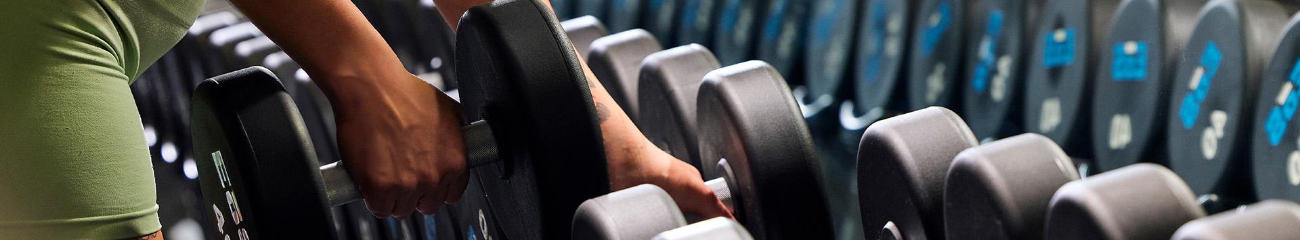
The dumbbell at (674,98) is how far from the camera (m)? Leave out the unit.
=> 2.16
